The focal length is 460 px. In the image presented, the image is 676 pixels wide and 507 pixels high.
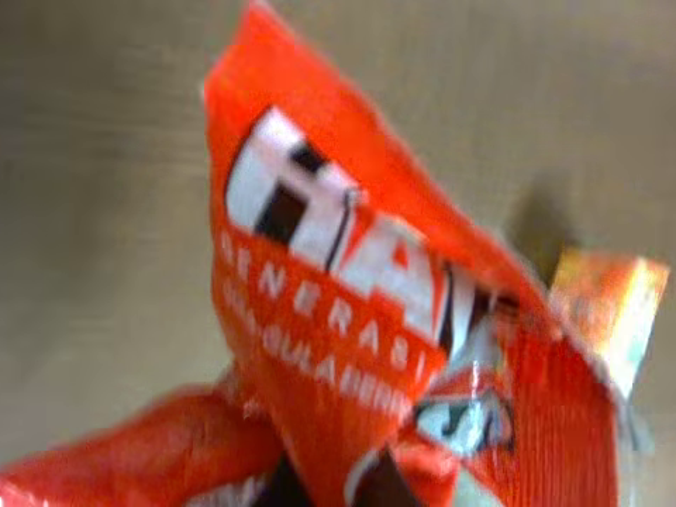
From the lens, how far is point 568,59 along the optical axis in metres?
0.26

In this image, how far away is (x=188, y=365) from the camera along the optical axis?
0.20 metres

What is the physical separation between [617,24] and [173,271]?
0.29 meters

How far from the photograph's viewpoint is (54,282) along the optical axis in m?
0.18

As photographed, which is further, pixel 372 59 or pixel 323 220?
pixel 372 59

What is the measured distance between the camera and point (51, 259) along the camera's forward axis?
0.582ft

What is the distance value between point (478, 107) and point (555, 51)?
0.205ft

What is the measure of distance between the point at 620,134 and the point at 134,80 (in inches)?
10.87

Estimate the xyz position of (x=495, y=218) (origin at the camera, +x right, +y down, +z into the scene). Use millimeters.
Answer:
(87, -19, 254)

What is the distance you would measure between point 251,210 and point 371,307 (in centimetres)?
2.6

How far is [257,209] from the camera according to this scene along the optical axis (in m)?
0.08

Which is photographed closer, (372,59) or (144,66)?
(144,66)

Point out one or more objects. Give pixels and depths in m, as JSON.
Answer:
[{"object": "red packet", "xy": [354, 338], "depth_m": 0.074}]

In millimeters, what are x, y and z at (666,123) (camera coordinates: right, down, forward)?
(216, -86, 296)

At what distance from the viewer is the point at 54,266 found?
0.584 feet

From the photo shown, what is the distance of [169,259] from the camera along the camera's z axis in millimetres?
193

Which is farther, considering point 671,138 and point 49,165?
point 671,138

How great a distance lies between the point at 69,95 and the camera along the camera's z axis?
6.80 inches
